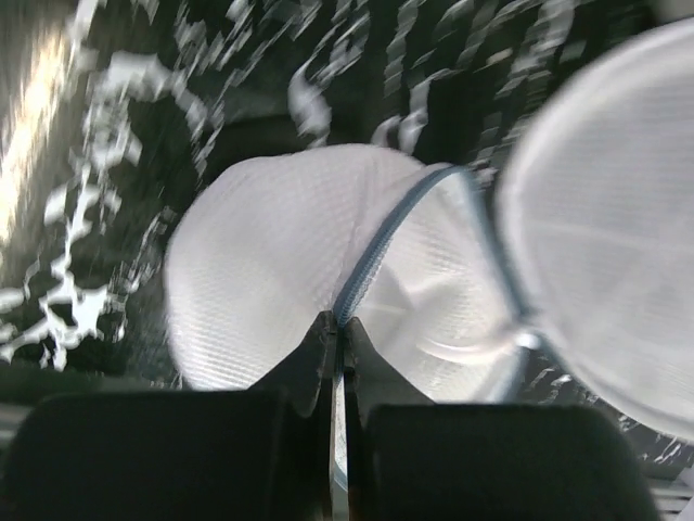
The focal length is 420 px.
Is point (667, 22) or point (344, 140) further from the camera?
point (667, 22)

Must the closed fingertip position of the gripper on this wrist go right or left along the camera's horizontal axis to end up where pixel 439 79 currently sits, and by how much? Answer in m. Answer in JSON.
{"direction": "right", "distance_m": 0.054}

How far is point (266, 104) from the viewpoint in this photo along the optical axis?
0.685ft

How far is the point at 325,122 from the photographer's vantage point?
22.4 centimetres

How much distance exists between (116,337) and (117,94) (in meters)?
0.121

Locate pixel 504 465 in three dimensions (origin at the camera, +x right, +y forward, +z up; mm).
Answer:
(11, 31, -15)

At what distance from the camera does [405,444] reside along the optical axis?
0.032m

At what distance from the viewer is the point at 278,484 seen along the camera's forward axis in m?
0.038

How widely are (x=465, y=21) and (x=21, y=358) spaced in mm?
293

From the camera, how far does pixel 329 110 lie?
0.729 ft

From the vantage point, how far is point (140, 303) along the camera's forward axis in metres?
0.221

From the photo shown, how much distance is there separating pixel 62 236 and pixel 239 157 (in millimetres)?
90

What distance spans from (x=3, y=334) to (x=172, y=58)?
0.502ft

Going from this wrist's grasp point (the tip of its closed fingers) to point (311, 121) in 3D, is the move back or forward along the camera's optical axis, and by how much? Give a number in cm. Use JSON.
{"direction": "forward", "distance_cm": 7.1}

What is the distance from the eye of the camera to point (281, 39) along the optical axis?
20.0 cm

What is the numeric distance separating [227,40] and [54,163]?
94 millimetres

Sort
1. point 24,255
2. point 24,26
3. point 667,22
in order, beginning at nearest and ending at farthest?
point 24,26, point 24,255, point 667,22

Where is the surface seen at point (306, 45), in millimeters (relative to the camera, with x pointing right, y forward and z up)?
(-21, 206, 107)

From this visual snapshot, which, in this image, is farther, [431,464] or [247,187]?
[247,187]

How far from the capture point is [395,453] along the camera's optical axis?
32 mm

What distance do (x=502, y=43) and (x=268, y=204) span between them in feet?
0.559

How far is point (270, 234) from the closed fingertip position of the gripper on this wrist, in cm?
7.2

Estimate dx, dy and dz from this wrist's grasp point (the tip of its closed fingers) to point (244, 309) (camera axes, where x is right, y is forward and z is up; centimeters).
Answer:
(-4.7, 5.0, -0.2)

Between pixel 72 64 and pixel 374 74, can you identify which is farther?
pixel 374 74

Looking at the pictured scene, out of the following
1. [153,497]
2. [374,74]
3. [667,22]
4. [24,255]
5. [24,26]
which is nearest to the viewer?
[153,497]

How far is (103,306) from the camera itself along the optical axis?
0.214m

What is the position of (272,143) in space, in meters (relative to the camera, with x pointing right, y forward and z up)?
(-0.039, 0.217, 0.062)
